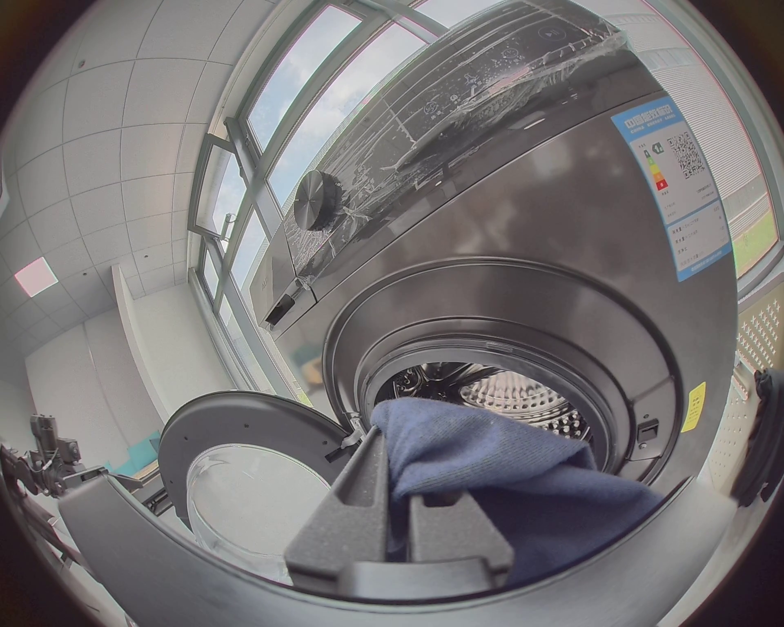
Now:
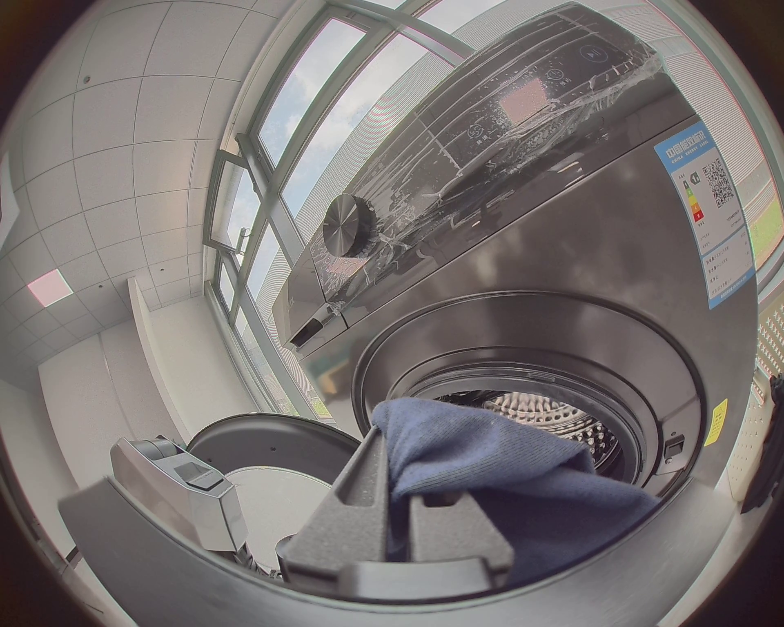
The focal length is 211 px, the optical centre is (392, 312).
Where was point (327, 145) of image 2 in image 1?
[316, 131]
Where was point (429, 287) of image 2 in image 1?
[392, 254]
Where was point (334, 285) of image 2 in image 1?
[303, 259]
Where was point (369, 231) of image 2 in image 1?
[334, 205]
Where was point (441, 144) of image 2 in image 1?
[400, 121]
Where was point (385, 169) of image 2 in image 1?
[351, 146]
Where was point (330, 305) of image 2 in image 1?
[300, 279]
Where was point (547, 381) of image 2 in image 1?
[506, 352]
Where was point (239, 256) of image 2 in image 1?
[224, 242]
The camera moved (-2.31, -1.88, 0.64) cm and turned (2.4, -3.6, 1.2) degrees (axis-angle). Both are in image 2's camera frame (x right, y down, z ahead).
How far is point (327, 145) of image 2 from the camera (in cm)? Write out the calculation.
Same point in image 1: (316, 131)
Lens distortion: too large to triangulate
Depth by eye ≈ 108.8 cm
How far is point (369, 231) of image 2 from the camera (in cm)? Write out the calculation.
Same point in image 1: (334, 205)
Lens distortion: too large to triangulate
Depth by eye ≈ 17.7 cm
